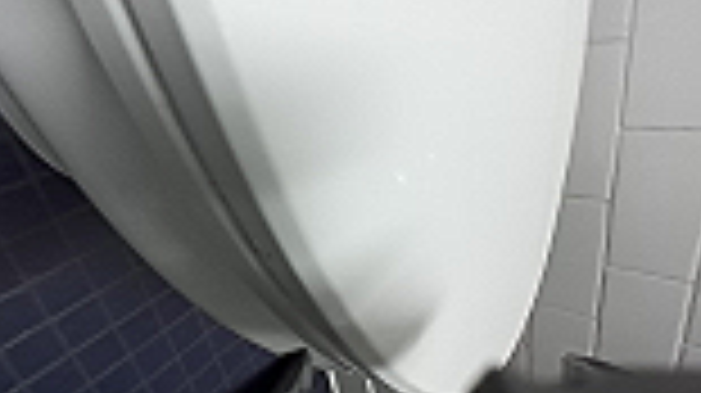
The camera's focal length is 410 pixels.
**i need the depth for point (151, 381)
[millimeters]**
Approximately 575 mm.

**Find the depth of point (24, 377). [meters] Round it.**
0.46 m, roughly.

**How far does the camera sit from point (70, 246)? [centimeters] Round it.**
48 cm from the camera.

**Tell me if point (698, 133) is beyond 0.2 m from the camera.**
yes

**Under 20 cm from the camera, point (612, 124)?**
no

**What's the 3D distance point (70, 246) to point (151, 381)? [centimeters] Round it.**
23 cm

